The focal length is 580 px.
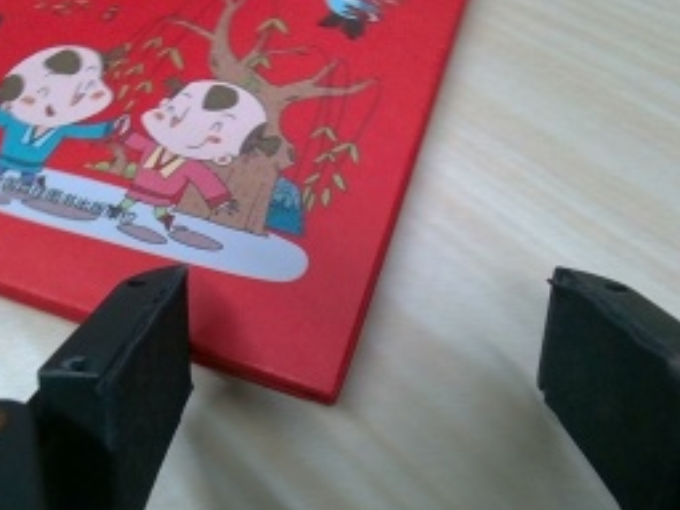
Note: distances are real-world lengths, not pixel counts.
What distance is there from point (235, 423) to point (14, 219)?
5.7 cm

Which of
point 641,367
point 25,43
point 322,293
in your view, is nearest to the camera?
point 641,367

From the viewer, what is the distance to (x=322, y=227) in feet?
0.35

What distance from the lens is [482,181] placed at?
0.431ft

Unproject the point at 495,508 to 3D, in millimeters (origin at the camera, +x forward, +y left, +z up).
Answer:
(99, -26, -43)

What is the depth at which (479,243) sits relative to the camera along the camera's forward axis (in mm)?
124

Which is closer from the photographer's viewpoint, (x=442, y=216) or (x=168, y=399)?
(x=168, y=399)

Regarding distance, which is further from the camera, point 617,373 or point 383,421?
point 383,421

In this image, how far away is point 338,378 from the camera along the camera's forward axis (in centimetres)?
10.5

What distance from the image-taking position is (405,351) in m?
0.11

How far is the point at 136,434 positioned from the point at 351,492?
46 mm

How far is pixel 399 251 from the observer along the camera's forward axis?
0.400 ft

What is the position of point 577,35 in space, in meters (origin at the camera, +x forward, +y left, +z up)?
(0.154, -0.062, 0.057)

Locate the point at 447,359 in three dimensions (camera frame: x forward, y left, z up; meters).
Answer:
(0.111, -0.020, -0.020)

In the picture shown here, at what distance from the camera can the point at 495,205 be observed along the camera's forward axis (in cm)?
12.8

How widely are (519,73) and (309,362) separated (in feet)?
0.30

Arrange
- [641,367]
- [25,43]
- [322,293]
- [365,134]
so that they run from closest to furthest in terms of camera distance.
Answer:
[641,367], [322,293], [365,134], [25,43]

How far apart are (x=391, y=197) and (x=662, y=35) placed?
93 mm

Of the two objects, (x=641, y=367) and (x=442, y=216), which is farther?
(x=442, y=216)

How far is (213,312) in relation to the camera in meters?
0.10

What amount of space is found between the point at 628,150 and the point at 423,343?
0.07 metres

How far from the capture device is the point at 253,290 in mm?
100

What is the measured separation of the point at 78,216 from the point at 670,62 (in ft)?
0.48
